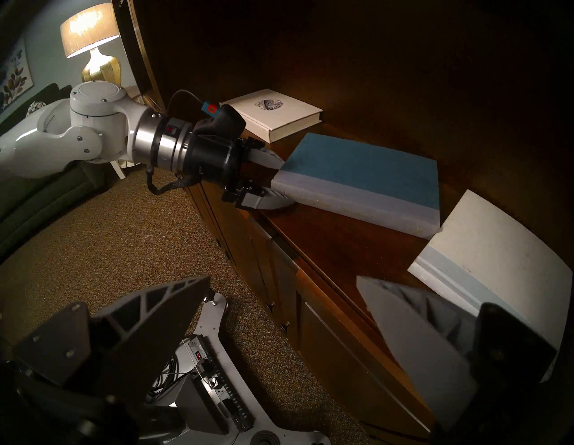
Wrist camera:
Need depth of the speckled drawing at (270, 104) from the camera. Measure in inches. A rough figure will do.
approx. 21in
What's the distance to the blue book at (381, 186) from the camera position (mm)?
approx. 312mm
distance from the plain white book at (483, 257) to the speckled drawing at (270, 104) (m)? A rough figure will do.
approx. 0.54m
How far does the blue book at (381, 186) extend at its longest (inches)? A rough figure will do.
approx. 9in
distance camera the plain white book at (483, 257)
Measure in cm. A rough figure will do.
approx. 23cm
